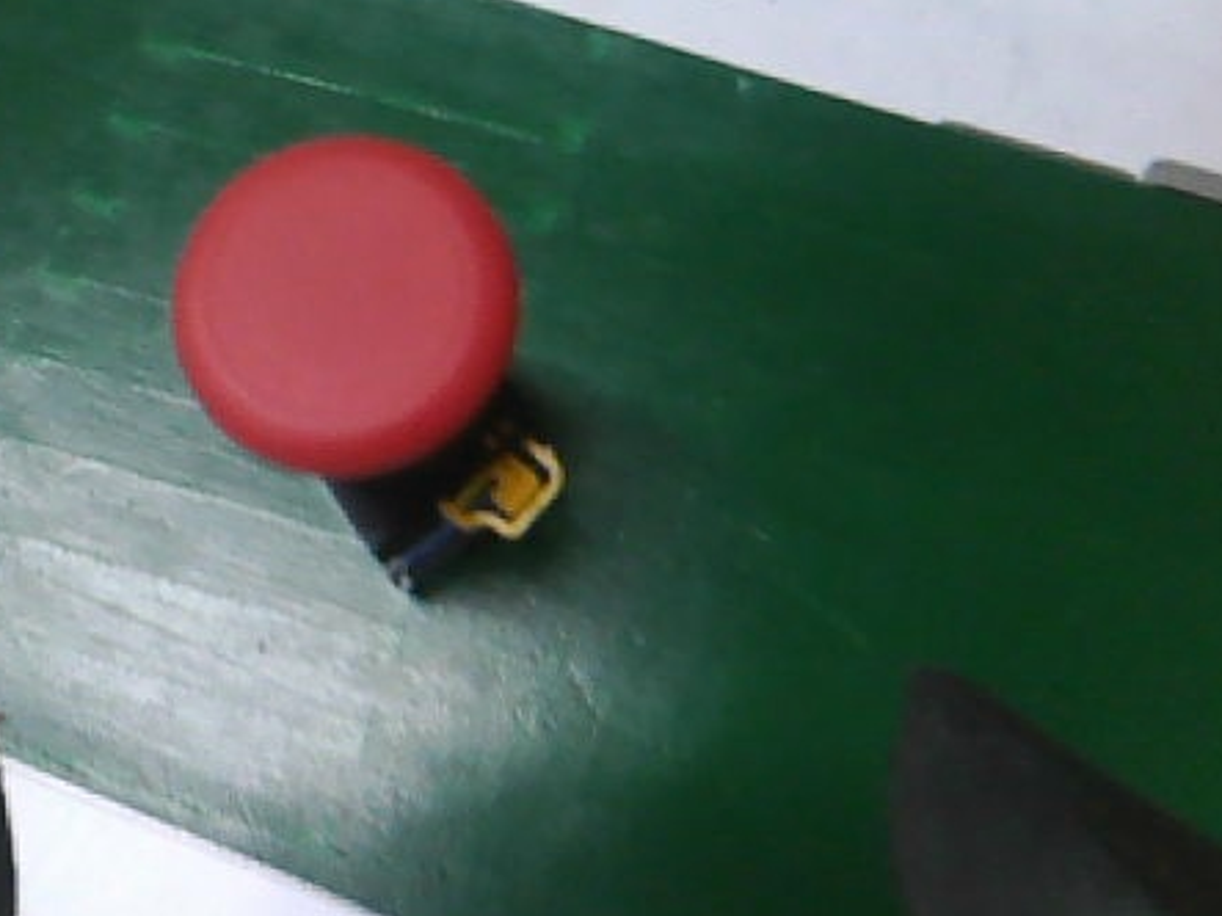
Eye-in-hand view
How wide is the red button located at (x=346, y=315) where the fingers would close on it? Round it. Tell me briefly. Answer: The real width of the red button located at (x=346, y=315) is roughly 4 cm.
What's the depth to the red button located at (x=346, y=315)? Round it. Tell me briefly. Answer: The z-distance from the camera to the red button located at (x=346, y=315) is 15 cm.
